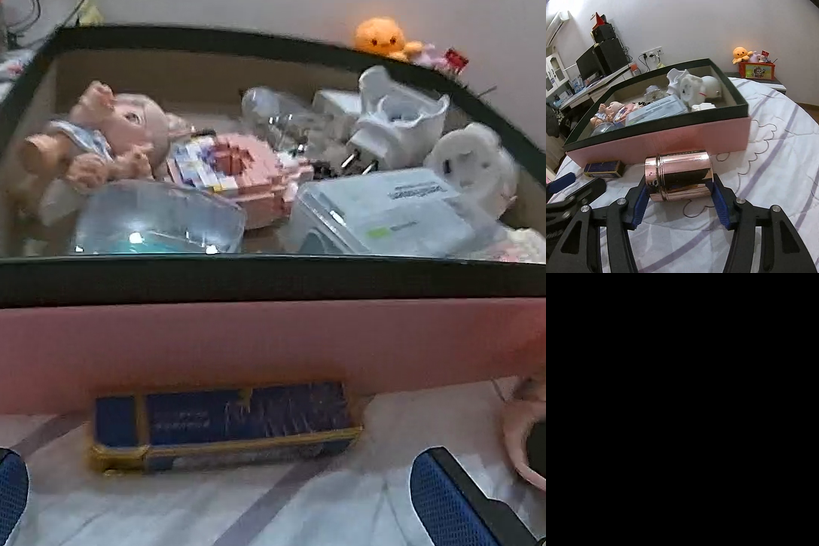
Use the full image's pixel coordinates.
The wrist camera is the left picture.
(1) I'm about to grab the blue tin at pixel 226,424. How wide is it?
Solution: That'd be about 20 mm.
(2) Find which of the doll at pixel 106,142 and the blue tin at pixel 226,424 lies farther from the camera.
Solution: My answer is the doll.
